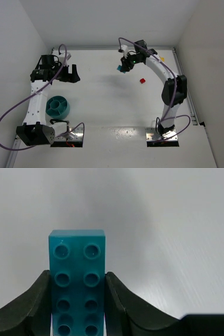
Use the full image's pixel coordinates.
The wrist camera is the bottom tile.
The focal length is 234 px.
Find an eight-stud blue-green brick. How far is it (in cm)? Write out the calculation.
Pixel: (77, 256)
Endpoints: (51, 283), (103, 283)
Size in pixels = 103 − 51 = 52 px
True size ≈ 2.9 cm
Distance from the camera = focal length × true size / size in pixels = 234 × 2.9 / 52 = 13.1 cm
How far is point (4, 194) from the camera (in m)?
0.34
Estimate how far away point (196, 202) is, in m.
0.30
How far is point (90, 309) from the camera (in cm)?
13.2
